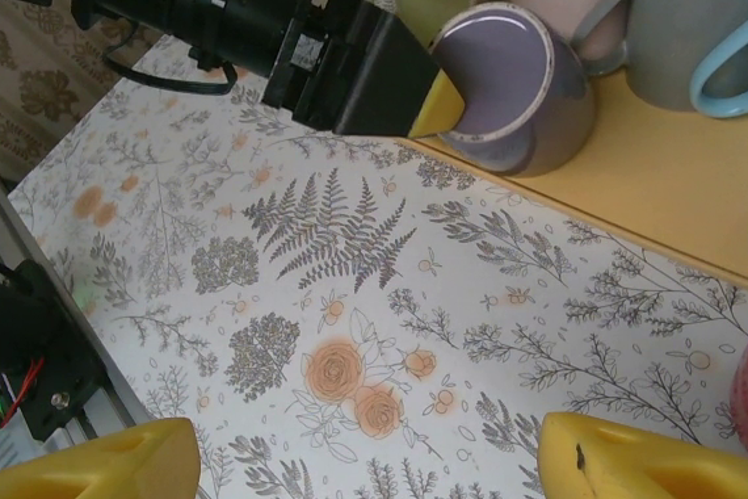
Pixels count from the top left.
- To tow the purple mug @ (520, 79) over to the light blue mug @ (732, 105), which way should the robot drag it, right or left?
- Right.
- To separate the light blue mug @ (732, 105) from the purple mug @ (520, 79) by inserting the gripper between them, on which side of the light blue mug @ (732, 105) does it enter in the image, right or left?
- Left.
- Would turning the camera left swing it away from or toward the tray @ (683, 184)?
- Away from.
